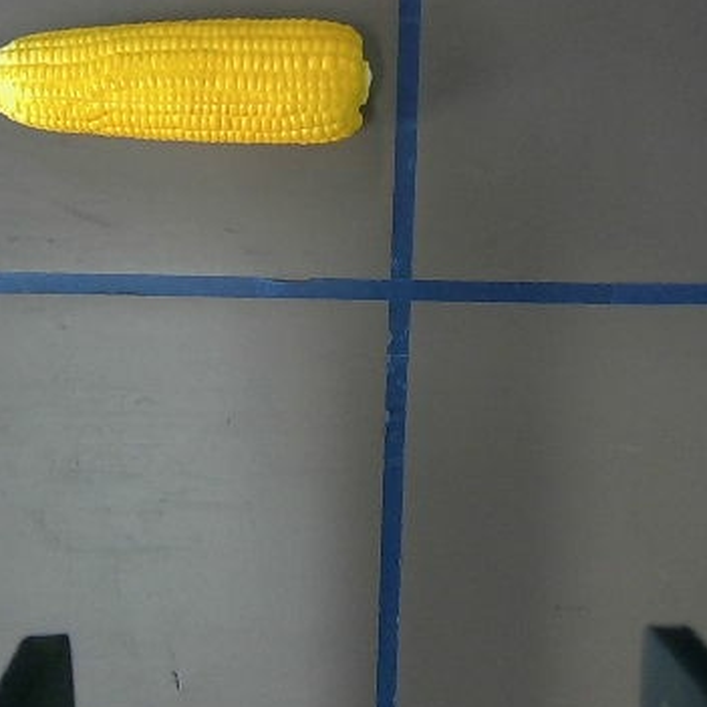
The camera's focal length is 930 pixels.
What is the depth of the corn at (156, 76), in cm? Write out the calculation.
True size ≈ 4.7 cm
Edge pixels: (156, 23), (156, 139)
Apparent size = 139 - 23 = 116 px
Depth = focal length * true size / apparent size = 930 * 4.7 / 116 = 37.7 cm
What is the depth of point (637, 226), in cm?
42.2
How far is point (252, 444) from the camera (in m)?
0.440
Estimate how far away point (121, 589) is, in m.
0.451
